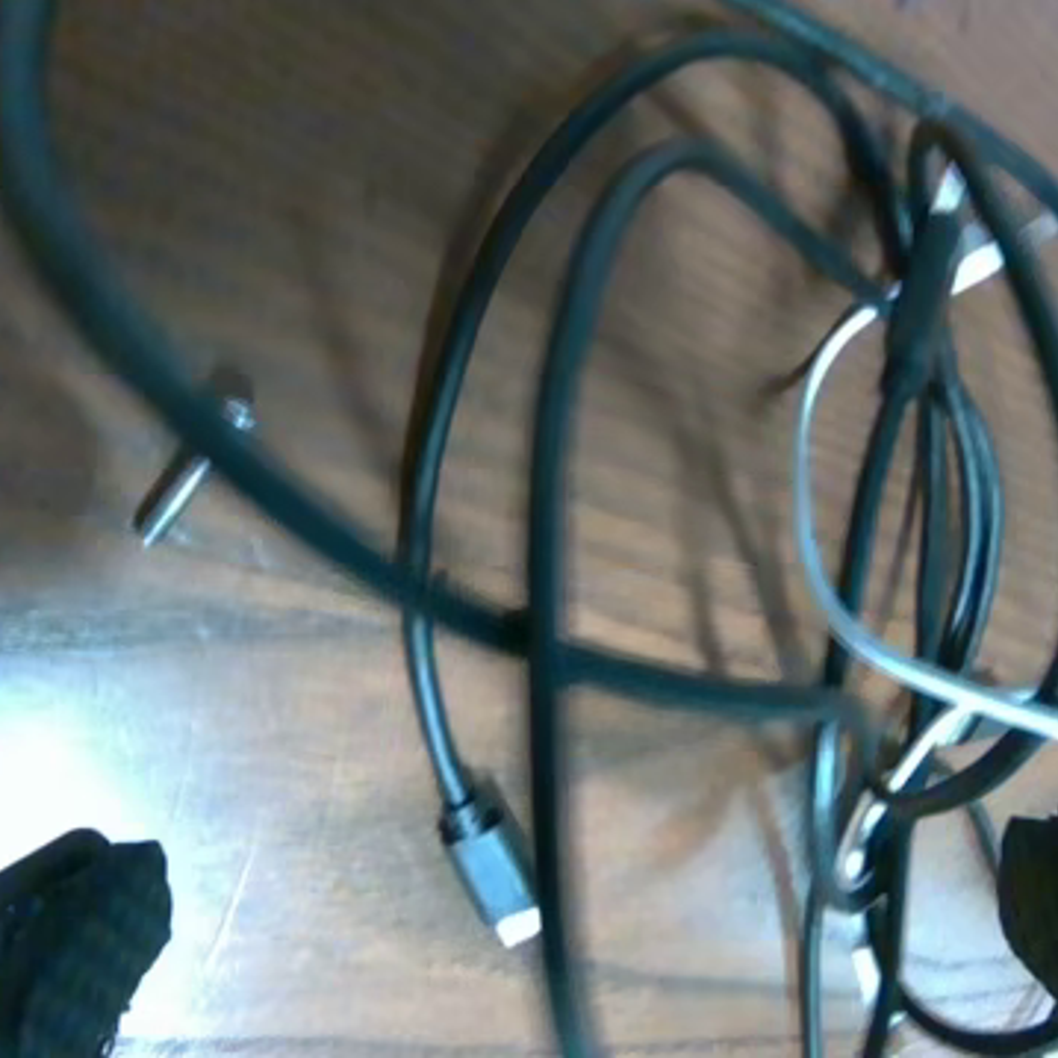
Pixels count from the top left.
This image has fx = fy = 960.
<question>If the box drawn around the plug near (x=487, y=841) is expanded until it covers the small screw near (x=172, y=493) too, which vertical edge of the box stays where it was, the left or right one?</question>
<answer>Right.</answer>
<question>In Hebrew reading order, which of the small screw near (x=172, y=493) or the plug would be read last?</question>
<answer>The small screw.</answer>
